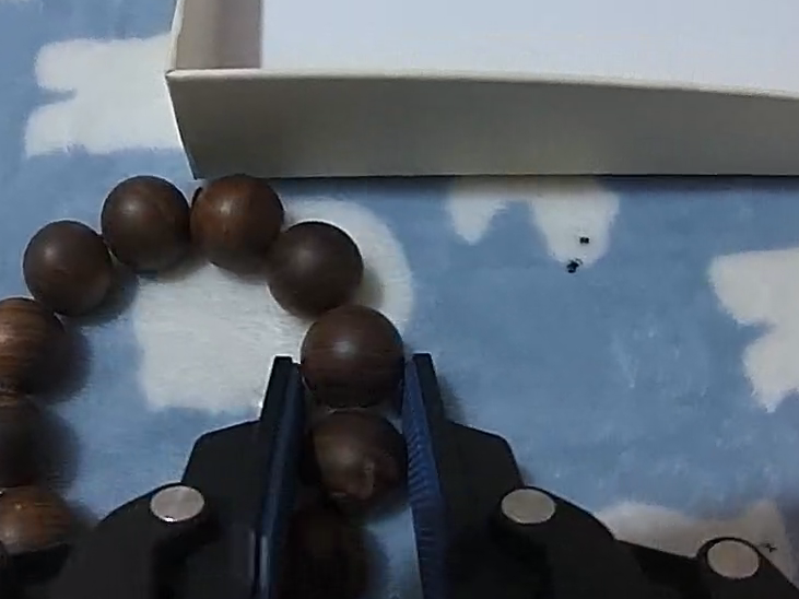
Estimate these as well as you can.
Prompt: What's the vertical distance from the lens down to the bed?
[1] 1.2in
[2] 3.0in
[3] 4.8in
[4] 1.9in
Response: 3

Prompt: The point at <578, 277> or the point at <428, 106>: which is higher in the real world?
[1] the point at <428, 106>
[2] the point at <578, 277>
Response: 1

